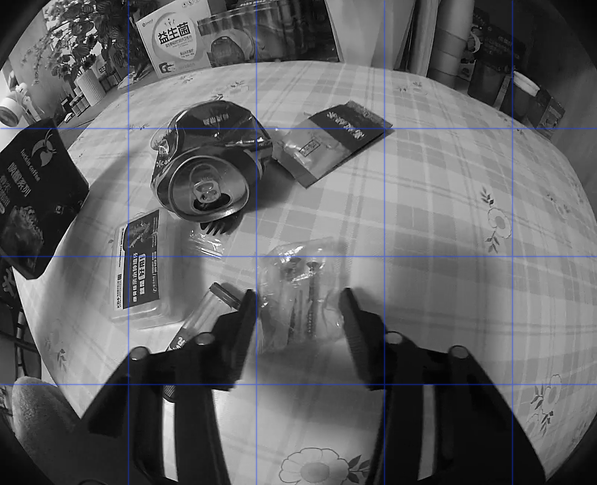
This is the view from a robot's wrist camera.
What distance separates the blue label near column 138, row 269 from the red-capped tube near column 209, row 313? 5.4 centimetres.
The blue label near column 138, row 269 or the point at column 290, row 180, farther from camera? The point at column 290, row 180.
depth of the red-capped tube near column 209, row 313 12.9 centimetres.
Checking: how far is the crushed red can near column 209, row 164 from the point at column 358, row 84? 25.8 centimetres.
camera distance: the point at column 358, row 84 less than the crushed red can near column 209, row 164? No.
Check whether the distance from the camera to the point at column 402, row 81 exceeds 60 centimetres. No.
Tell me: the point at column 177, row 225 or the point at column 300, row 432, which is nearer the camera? The point at column 300, row 432.
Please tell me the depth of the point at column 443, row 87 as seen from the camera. 26.4 centimetres.
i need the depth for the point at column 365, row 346 7.3 centimetres.
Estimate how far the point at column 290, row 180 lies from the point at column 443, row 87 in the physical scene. 33.4 centimetres.
